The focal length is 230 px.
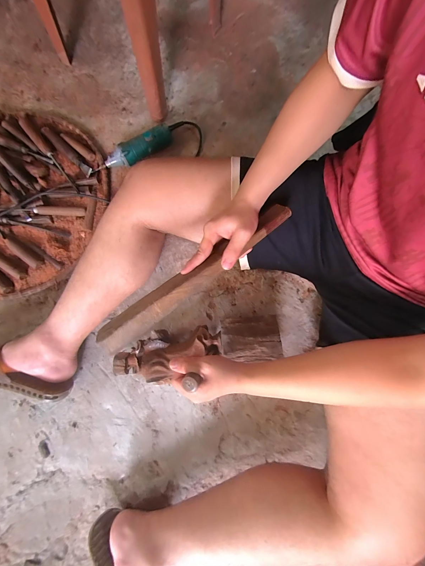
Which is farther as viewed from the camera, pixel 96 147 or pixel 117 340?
pixel 96 147

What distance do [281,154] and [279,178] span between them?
3.5cm

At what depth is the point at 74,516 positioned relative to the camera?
0.476m

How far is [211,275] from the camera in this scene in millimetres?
346

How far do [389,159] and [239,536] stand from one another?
1.878ft

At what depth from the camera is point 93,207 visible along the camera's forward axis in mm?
575

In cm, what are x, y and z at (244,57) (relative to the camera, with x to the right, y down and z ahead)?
(9.3, -66.5, 68.3)

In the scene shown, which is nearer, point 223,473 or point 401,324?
point 401,324

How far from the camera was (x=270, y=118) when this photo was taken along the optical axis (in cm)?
64.8

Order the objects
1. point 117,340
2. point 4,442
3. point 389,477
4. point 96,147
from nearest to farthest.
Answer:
point 117,340
point 389,477
point 4,442
point 96,147

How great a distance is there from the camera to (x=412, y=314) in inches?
14.65

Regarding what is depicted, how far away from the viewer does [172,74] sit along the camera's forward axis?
653mm

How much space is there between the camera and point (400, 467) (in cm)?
34.1

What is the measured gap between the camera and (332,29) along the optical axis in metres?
0.289

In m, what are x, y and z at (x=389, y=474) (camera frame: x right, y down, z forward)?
(0.260, 0.282, 0.343)

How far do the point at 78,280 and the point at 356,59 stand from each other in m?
0.528

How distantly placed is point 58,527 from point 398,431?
2.194 ft

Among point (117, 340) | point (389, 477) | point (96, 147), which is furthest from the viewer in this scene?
point (96, 147)

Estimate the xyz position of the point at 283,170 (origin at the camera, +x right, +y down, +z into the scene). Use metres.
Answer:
(0.110, -0.175, 0.360)

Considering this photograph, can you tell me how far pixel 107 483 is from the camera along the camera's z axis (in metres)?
0.488

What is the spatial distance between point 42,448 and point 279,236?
65.3cm

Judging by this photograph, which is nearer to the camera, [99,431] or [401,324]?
[401,324]

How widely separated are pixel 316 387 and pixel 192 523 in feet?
1.122
